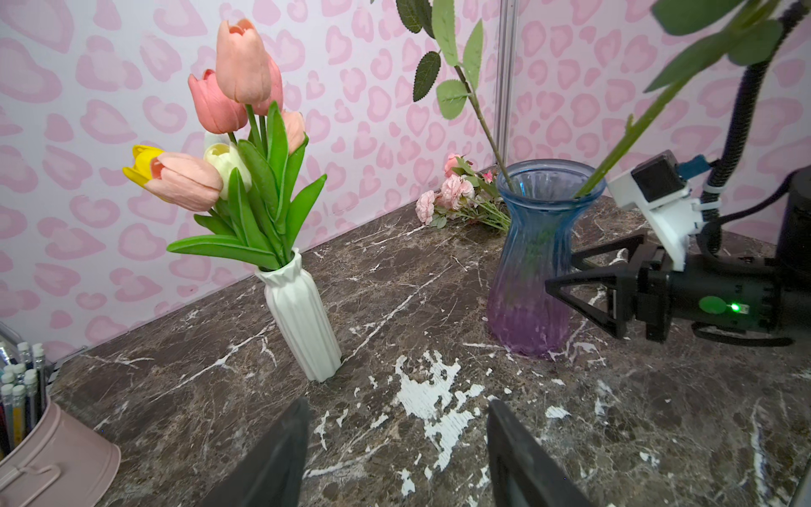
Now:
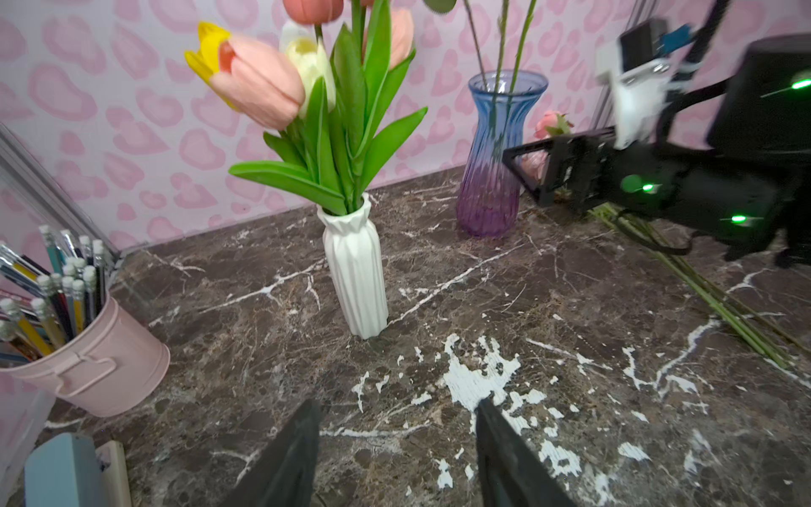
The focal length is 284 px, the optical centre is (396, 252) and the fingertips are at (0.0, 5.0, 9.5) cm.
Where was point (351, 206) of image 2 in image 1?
[283, 260]
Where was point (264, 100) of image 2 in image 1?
[189, 192]
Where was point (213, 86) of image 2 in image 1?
[148, 189]
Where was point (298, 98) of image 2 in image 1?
[217, 186]
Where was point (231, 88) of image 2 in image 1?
[162, 188]
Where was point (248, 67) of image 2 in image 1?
[174, 172]
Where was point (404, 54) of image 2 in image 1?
[300, 141]
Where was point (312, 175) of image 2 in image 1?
[241, 240]
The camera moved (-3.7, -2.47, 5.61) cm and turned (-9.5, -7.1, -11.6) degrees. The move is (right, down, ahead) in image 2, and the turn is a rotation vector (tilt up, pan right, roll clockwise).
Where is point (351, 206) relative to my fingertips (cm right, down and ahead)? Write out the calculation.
Same point in image 1: (283, 260)
Lens distortion: small
Without the rotation = (283, 260) rotated by (9.5, 7.1, 11.6) degrees = (326, 195)
Disparity in x = 326 - 351 = -25 px
Pixels from centre = 326 - 396 = -70 px
Depth = (focal length · move right - pixels from centre · move ahead) / disparity = (284 · (-3.7) - (-70) · 5.61) / (-25) = (-1050.8 - (-392.7)) / (-25) = -658.1 / (-25) = 26.3 cm
Right of the camera ≈ -4.2 cm
Down from the camera ≈ -4.0 cm
From the fingertips = (right, down, depth) - fingertips = (-4.2, -4.0, 26.3) - (0.0, 5.0, 9.5) = (-4.2, -9.0, 16.8) cm
Is that point where the fingertips would close? no
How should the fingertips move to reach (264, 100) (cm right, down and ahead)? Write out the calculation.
Same point in image 1: (189, 192)
Lens distortion: small
Without the rotation = (189, 192) rotated by (9.5, 7.1, 11.6) degrees = (248, 110)
Disparity in x = 248 - 264 = -16 px
Pixels from centre = 248 - 396 = -148 px
Depth = (focal length · move right - pixels from centre · move ahead) / disparity = (284 · (-3.7) - (-148) · 5.61) / (-16) = (-1050.8 - (-830.28)) / (-16) = -220.52 / (-16) = 13.8 cm
Right of the camera ≈ -6.4 cm
Down from the camera ≈ -6.9 cm
From the fingertips = (right, down, depth) - fingertips = (-6.4, -6.9, 13.8) - (0.0, 5.0, 9.5) = (-6.4, -11.9, 4.3) cm
Is that point where the fingertips would close? no
